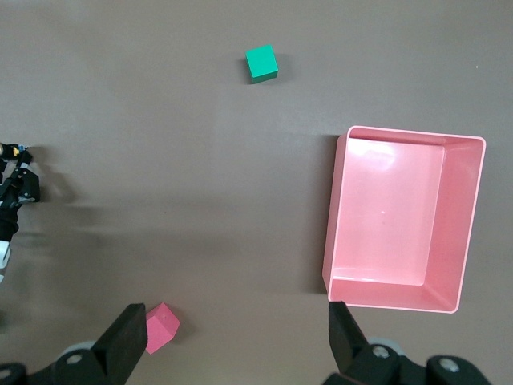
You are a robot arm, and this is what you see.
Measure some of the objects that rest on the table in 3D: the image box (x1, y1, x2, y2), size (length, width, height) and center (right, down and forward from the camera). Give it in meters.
- green cube: [246, 45, 278, 83], [0.052, 0.050, 0.053], [0.010, -0.237, 0.581] m

